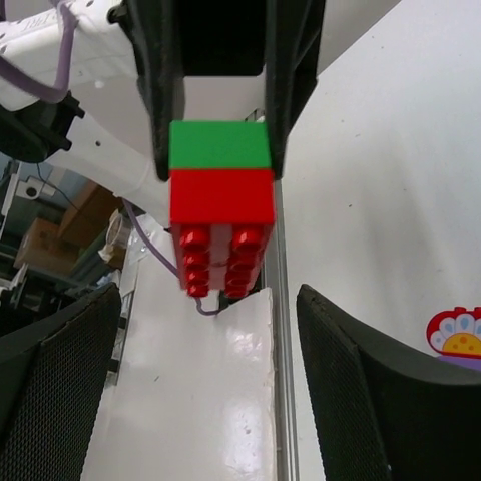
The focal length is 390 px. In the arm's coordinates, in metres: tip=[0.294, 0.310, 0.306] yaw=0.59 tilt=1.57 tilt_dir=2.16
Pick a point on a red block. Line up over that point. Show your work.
Red block: pixel (222, 212)
Where the gripper would land: (208, 289)
Offset right in the image: about 0.037 m
Offset up in the image: about -0.001 m
Image right, in the arm's axes = (cos(yaw), sin(yaw)) = (cos(0.59), sin(0.59)) = (0.831, 0.556)
Image up, in the arm's axes = (-sin(yaw), cos(yaw)) = (-0.556, 0.831)
Move = offset right * image right + offset up * image up = 0.037 * (0.831, 0.556) + (-0.001) * (-0.556, 0.831) = (0.031, 0.020) m
Goal = tip + move = (0.294, 0.310) + (0.031, 0.020) = (0.325, 0.330) m
Distance to move = sqrt(0.031^2 + 0.020^2) = 0.037 m
Already lined up (within 0.02 m)? 0.037 >= 0.02, so no
